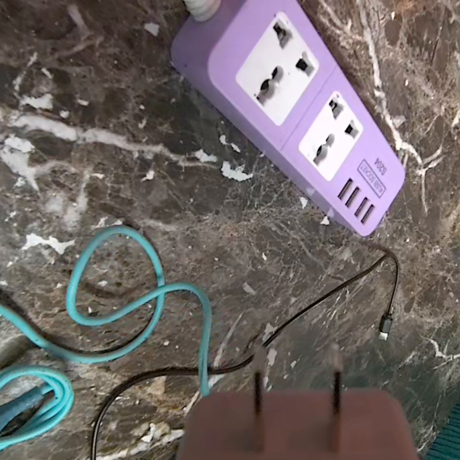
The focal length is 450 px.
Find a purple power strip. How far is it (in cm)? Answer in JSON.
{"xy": [256, 59], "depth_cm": 18.6}
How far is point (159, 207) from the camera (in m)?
0.219
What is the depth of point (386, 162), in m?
0.271
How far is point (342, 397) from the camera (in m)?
0.082
